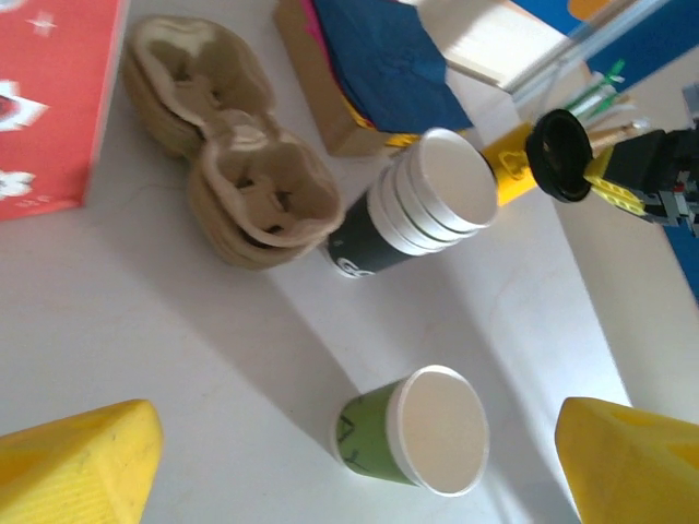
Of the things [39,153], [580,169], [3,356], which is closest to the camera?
[39,153]

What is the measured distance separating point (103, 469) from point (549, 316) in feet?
2.191

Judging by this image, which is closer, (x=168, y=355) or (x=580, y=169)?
(x=168, y=355)

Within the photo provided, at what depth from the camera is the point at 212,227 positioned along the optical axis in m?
0.323

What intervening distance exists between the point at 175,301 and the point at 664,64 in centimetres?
83.4

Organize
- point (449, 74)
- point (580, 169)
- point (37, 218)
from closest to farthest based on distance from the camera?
point (37, 218) < point (580, 169) < point (449, 74)

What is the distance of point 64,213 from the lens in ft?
1.026

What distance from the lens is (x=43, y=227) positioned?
302 mm

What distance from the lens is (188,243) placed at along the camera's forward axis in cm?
35.9

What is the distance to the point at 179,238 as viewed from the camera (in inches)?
14.04

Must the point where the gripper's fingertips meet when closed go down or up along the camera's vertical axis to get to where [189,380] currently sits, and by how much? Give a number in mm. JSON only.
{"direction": "down", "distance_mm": 55}

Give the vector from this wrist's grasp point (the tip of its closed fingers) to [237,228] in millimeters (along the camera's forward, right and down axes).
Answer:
(220, -84, -59)

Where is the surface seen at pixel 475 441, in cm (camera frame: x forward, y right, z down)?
(32.0, 9.4, 13.5)

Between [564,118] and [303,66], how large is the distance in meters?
0.290

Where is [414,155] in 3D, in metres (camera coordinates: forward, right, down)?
(0.324, 0.049, -0.080)

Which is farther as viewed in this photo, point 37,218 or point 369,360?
point 369,360

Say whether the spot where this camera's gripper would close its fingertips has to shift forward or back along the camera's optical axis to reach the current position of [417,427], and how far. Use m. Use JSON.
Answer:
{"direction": "forward", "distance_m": 0.216}

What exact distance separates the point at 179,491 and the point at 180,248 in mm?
181

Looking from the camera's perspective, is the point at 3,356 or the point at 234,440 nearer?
the point at 3,356

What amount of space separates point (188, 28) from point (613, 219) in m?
0.740

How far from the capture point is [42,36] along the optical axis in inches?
6.93

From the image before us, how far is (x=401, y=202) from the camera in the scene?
1.105 ft

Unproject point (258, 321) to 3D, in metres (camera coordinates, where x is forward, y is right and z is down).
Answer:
(0.370, -0.079, 0.052)

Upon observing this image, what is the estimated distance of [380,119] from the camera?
1.523 ft

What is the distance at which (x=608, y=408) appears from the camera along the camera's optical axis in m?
0.082

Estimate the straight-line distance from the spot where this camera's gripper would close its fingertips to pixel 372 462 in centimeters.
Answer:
24.6

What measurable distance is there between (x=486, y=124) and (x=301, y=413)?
61.5 centimetres
